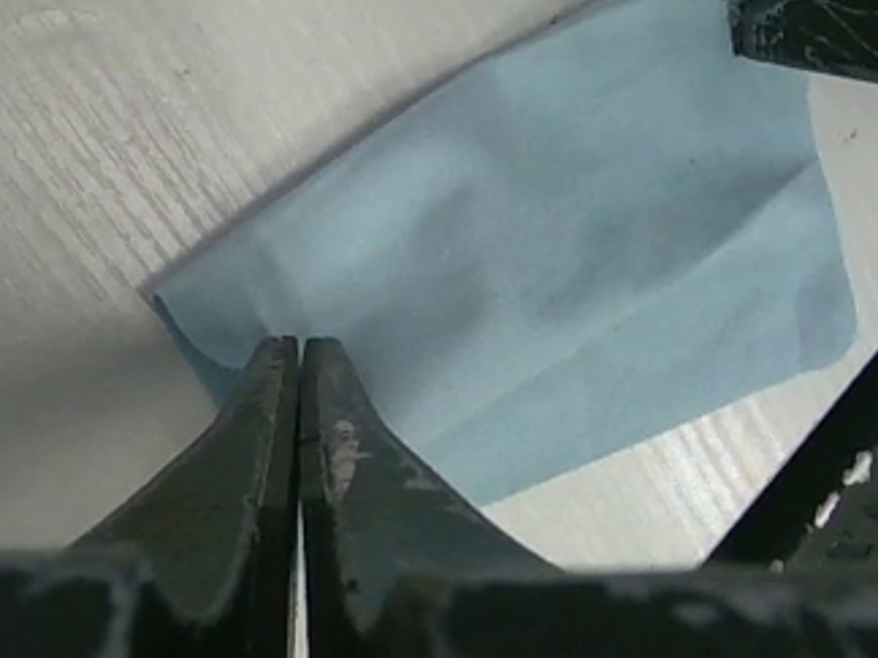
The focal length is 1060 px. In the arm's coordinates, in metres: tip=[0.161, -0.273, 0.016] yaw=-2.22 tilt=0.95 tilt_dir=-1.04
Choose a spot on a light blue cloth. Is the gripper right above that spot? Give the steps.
Light blue cloth: at (578, 250)
Where the gripper would land: (274, 351)
Offset right in the image ≈ 0.058 m
Offset up in the image ≈ 0.014 m
Image right, in the arm's axes = (cos(yaw), sin(yaw)) = (cos(-2.22), sin(-2.22)) = (-0.605, -0.797)
Image up, in the arm's axes = (-sin(yaw), cos(yaw)) = (0.797, -0.605)
Move = offset right · image right + offset up · image up = 0.058 · (-0.605, -0.797) + 0.014 · (0.797, -0.605) = (-0.024, -0.055) m
Goal = tip + move = (0.161, -0.273) + (-0.024, -0.055) = (0.137, -0.328) m
Distance to move = √((-0.024)² + (-0.055)²) = 0.060 m
Lined up (within 0.02 m)? 0.060 ≥ 0.02, so no
